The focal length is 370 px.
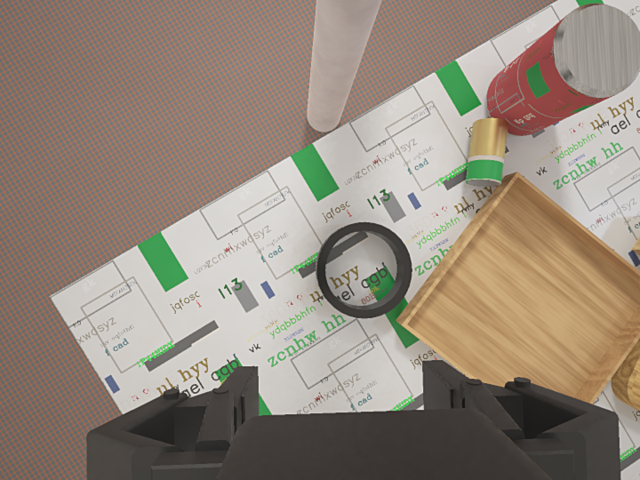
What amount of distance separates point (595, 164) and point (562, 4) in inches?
6.88

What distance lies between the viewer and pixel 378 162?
15.16 inches

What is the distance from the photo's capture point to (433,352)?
0.386 metres

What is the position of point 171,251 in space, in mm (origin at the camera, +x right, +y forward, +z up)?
(-148, 370, -11)

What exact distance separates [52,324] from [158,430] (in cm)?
106.6

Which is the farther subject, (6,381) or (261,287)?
(6,381)

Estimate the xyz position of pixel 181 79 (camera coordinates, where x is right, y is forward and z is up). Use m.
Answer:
(-0.362, 0.975, 0.420)

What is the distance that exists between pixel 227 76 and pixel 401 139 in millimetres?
755

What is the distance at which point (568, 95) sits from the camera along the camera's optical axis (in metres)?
0.298

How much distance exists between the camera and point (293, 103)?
0.993 metres

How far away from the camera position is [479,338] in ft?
1.266

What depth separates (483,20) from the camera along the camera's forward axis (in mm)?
1031

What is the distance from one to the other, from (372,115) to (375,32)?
767mm

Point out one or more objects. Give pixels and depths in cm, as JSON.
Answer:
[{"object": "can", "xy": [567, 69], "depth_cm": 28.4}, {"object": "tray", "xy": [530, 298], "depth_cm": 39.0}, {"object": "battery", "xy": [487, 152], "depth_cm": 36.0}]

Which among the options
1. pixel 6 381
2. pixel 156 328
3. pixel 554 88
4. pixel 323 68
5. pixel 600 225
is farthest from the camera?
pixel 6 381

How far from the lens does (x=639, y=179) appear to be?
1.324 ft

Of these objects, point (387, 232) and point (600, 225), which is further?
point (600, 225)

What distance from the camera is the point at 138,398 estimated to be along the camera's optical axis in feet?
1.200
